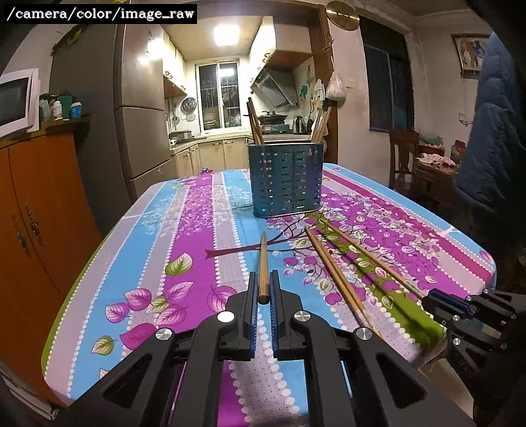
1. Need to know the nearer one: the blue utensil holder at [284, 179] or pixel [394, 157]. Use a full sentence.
Of the blue utensil holder at [284, 179] and pixel [394, 157], the lower depth value goes to the blue utensil holder at [284, 179].
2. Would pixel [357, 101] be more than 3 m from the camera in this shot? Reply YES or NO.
NO.
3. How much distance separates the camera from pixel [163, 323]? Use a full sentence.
From the viewpoint of this photo, pixel [163, 323] is 0.189 m away.
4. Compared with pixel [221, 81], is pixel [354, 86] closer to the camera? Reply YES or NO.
YES.
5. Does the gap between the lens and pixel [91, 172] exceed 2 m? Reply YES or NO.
NO.
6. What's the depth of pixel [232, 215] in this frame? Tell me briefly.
The photo places pixel [232, 215] at a depth of 0.422 m.
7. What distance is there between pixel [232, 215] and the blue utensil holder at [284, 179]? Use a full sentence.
Between pixel [232, 215] and the blue utensil holder at [284, 179], the distance is 0.134 m.
